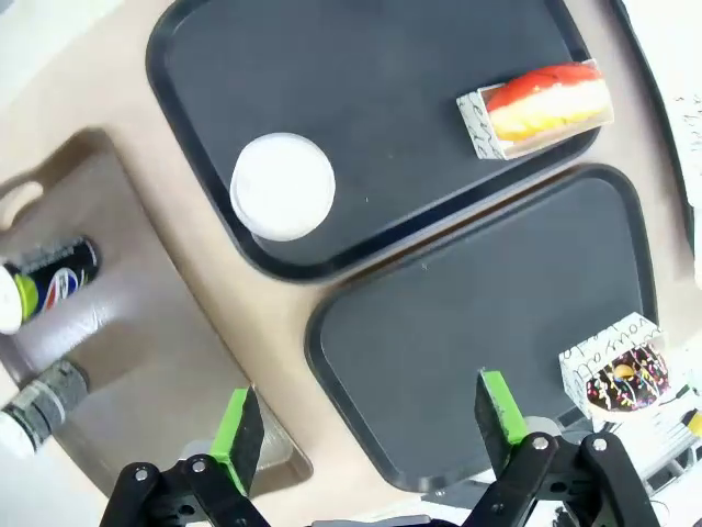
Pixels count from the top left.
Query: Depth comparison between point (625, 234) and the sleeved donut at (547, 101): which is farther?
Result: point (625, 234)
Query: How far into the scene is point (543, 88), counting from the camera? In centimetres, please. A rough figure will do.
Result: approximately 20 cm
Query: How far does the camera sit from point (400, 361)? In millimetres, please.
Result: approximately 352 mm
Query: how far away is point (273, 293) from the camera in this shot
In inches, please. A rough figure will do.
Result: approximately 13 in
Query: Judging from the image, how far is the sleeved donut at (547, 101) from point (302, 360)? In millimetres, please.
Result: approximately 282 mm
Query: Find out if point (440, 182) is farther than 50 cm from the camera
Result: no
